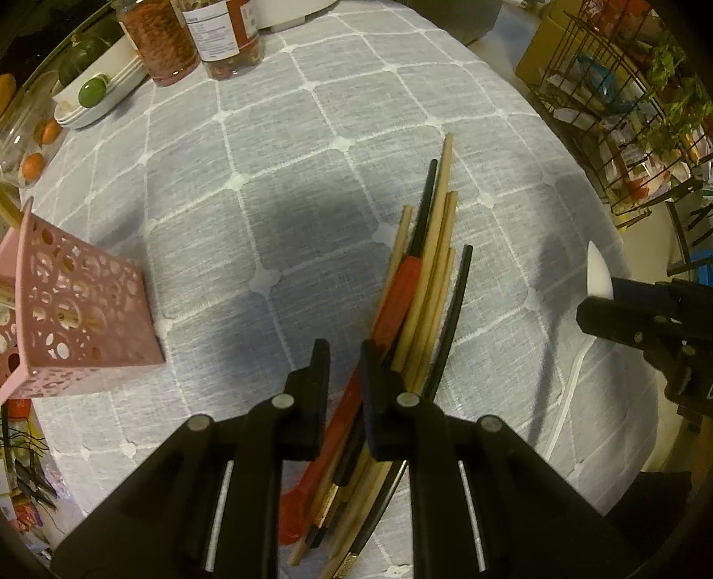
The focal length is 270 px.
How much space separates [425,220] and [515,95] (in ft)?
0.598

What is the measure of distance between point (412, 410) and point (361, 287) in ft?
0.266

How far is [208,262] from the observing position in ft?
0.485

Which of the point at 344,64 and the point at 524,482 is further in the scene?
the point at 344,64

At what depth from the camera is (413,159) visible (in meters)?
0.161

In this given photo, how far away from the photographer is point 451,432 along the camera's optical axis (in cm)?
6.7

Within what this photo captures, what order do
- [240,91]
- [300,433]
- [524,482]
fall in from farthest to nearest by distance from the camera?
[240,91] → [300,433] → [524,482]

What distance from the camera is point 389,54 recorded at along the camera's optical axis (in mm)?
185

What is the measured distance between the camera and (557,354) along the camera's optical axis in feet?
0.428

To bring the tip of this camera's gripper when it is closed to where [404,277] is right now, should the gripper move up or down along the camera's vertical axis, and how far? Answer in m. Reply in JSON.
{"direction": "up", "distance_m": 0.036}

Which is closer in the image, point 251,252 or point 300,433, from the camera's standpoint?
point 300,433

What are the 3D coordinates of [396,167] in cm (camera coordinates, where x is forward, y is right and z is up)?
(16.0, 3.2, 7.1)

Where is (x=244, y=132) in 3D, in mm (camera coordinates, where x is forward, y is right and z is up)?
(167, -72, 106)

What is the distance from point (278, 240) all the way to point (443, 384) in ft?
0.394

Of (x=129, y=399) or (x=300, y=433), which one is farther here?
(x=129, y=399)

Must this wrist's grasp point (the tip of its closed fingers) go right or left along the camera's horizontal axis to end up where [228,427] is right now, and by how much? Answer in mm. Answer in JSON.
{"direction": "left", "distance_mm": 35}

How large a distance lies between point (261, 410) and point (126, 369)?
0.132 metres

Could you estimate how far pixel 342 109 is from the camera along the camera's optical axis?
0.559 feet

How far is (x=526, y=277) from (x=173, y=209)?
23.4cm

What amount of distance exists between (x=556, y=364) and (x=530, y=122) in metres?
0.200

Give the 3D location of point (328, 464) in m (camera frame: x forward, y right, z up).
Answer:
(0.114, -0.008, -0.092)

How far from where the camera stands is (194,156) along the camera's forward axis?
0.538 ft

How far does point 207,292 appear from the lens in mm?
144

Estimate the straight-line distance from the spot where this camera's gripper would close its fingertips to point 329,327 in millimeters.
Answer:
16

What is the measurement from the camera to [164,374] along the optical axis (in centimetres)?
13.3

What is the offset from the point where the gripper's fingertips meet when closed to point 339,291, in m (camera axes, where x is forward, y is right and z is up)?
(0.013, -0.002, 0.029)

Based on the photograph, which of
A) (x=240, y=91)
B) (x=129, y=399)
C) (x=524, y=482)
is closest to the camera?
(x=524, y=482)
